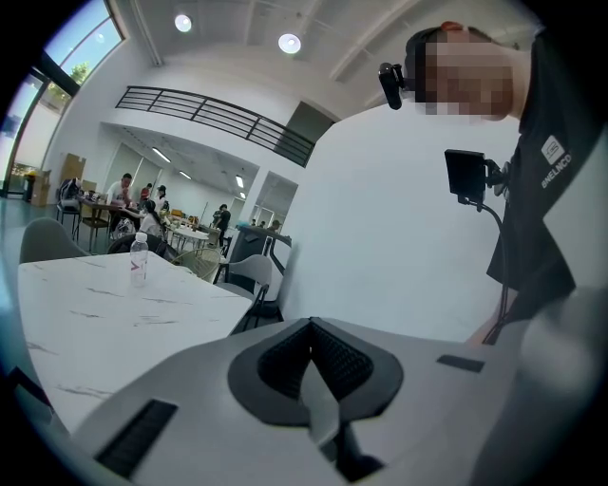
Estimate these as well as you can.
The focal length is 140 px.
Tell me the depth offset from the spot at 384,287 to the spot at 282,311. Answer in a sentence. The range offset of the spot at 282,311 beyond the spot at 384,287 is 1.01 m.
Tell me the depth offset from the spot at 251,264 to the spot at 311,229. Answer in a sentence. The range offset of the spot at 311,229 beyond the spot at 251,264 is 0.35 m.
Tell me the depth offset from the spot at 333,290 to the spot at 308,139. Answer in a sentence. The range offset of the spot at 308,139 beyond the spot at 333,290 is 2.21 m.
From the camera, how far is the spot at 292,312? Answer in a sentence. The estimated depth of the spot at 292,312 from the camera is 1.53 m.
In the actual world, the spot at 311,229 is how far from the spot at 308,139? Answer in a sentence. Taking depth into account, the spot at 311,229 and the spot at 308,139 are 3.03 m apart.
